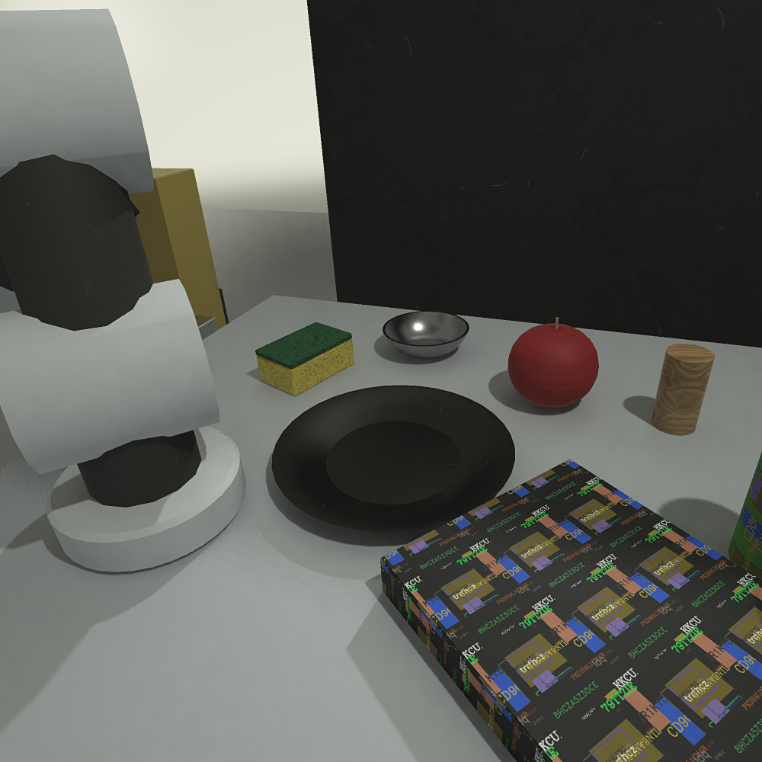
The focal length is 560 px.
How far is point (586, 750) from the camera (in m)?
0.236
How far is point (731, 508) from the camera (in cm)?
39.6
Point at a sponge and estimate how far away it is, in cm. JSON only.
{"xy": [305, 357], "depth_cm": 56.0}
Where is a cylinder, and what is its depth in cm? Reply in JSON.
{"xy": [681, 389], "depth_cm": 45.3}
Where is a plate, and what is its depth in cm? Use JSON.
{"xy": [393, 458], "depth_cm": 46.2}
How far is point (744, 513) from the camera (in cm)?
33.5
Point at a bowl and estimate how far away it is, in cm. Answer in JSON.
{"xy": [425, 333], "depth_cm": 66.6}
